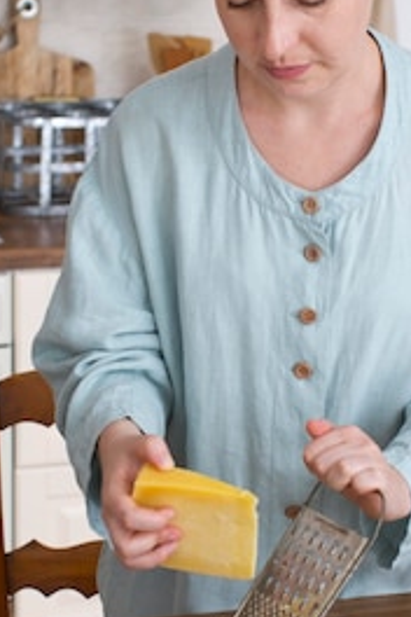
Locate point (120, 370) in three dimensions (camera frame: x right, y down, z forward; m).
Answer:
(-0.10, 0.07, 2.08)

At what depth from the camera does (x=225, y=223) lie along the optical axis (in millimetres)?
2078

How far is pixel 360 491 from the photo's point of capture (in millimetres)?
1778

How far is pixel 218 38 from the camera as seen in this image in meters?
4.33

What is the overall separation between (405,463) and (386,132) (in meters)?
0.39

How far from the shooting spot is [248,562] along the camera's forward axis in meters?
1.76

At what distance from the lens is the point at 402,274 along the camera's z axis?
2062 millimetres

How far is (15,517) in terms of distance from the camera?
3.74m

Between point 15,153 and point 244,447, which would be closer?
point 244,447

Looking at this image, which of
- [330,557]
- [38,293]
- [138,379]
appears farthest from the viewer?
[38,293]

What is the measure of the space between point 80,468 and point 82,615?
6.58 ft

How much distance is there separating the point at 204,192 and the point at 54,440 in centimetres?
172

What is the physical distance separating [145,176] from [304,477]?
0.39 m

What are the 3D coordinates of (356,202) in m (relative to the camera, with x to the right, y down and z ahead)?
(0.17, -0.12, 2.05)

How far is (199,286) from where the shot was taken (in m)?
2.09

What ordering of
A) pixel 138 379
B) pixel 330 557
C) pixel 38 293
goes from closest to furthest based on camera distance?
pixel 330 557 → pixel 138 379 → pixel 38 293

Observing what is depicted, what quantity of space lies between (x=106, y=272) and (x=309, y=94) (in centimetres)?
31

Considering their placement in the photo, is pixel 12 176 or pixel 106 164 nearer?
pixel 106 164

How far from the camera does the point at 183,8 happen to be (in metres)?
4.27

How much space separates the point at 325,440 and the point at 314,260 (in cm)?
37

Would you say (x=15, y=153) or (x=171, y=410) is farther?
(x=15, y=153)

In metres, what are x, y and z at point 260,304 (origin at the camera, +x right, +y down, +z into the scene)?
(0.06, 0.00, 2.08)

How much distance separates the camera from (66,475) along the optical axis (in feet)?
12.3
